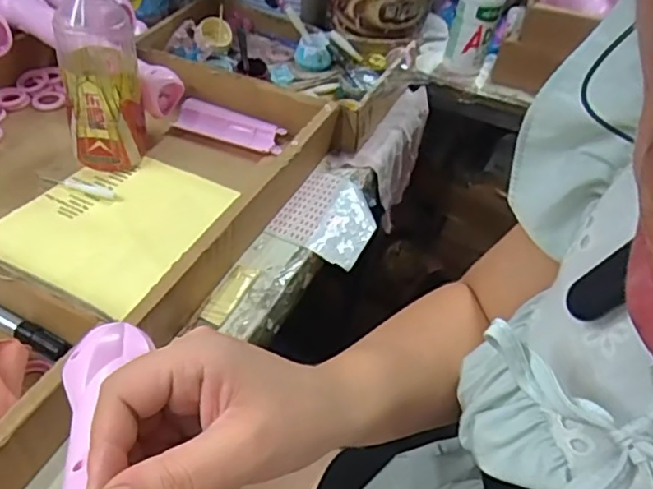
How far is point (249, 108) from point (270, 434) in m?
0.490

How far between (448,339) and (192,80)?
441 millimetres

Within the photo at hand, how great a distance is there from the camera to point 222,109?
644 millimetres

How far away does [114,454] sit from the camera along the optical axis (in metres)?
0.199

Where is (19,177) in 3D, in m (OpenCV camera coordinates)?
(-0.296, -0.064, 0.526)

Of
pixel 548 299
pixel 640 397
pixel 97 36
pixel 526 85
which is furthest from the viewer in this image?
pixel 526 85

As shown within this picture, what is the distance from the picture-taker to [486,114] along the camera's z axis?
800 mm

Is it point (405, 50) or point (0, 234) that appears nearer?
point (0, 234)

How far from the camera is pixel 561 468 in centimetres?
25.1

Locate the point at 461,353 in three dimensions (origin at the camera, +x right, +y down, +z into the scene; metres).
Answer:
(0.073, 0.062, 0.333)

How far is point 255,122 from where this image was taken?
62.6 cm

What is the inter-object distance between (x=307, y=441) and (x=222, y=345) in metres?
0.051

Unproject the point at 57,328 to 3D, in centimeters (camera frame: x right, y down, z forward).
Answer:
(-19.1, 6.0, 38.8)

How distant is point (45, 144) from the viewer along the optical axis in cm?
57.3

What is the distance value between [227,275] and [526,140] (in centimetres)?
26.9

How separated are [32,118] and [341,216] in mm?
358

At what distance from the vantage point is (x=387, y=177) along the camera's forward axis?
26.65 inches

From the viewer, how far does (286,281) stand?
1.600 ft

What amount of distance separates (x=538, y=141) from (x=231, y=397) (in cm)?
18.1

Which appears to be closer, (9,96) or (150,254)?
(150,254)

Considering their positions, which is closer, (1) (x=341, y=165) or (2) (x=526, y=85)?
(1) (x=341, y=165)

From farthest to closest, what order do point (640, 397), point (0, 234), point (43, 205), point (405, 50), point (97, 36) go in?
1. point (405, 50)
2. point (97, 36)
3. point (43, 205)
4. point (0, 234)
5. point (640, 397)

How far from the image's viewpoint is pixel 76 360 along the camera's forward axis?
0.901 ft
